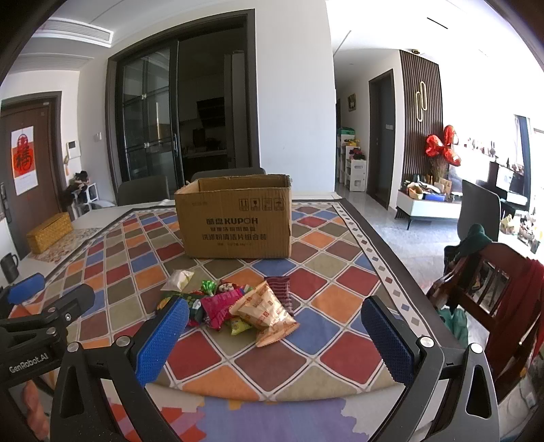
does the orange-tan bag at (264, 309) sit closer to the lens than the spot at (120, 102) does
yes
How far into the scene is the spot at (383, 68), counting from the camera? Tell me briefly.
In this image, the depth of the spot at (383, 68) is roughly 206.5 centimeters.
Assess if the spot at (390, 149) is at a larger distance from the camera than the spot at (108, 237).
yes
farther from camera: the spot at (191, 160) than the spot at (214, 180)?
yes
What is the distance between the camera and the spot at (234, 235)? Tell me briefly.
From the viewpoint of this photo, the spot at (234, 235) is 41.0 centimeters away.
